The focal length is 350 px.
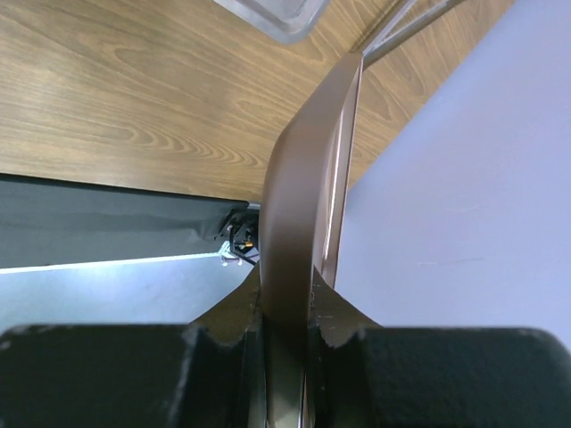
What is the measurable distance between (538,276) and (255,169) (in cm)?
57.1

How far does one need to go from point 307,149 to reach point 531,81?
793 millimetres

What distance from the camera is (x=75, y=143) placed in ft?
1.049

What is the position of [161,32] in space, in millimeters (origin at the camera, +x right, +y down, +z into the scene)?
(-106, -152, 295)

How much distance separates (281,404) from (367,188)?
785 mm

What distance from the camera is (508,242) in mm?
681

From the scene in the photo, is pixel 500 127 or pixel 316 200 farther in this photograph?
pixel 500 127

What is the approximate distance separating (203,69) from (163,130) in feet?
0.255

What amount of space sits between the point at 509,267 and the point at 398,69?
441 mm

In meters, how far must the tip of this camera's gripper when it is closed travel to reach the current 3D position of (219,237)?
0.458

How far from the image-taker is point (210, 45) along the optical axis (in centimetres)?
33.2

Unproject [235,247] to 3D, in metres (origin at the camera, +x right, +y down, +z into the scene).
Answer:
(-0.088, 0.062, 0.605)

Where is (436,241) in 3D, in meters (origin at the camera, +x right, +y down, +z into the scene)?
(0.328, 0.065, 0.756)

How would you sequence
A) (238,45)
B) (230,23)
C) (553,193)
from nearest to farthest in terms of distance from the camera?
(230,23)
(238,45)
(553,193)

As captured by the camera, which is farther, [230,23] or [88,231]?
[88,231]

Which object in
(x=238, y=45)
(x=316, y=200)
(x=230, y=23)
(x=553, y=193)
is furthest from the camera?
(x=553, y=193)

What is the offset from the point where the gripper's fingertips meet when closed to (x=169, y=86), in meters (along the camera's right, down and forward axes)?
(-0.111, -0.138, 0.187)

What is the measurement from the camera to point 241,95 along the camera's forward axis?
402 mm

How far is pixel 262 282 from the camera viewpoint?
0.268 feet

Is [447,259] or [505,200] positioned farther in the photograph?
[447,259]

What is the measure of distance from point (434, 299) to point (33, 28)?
2.554 feet

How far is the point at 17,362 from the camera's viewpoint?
0.032 meters

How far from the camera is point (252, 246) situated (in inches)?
24.93

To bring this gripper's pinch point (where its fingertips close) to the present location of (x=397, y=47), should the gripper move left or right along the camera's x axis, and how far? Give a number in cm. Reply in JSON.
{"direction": "right", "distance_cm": 16.9}

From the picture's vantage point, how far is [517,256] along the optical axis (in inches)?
26.46

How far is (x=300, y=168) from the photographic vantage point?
0.079 m

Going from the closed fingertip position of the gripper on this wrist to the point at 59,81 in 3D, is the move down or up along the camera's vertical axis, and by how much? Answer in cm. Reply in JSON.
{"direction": "up", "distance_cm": 12.0}
